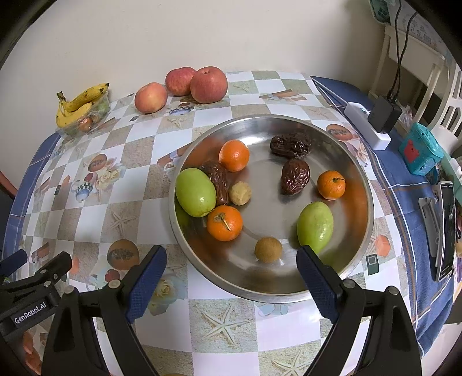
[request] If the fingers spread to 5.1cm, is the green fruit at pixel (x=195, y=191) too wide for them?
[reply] no
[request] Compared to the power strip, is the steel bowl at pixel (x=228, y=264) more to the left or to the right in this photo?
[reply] left
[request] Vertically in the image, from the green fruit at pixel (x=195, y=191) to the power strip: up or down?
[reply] up
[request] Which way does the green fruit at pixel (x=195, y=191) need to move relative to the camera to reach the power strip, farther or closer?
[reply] farther
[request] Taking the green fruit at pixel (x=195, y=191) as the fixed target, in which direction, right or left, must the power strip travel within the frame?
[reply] left
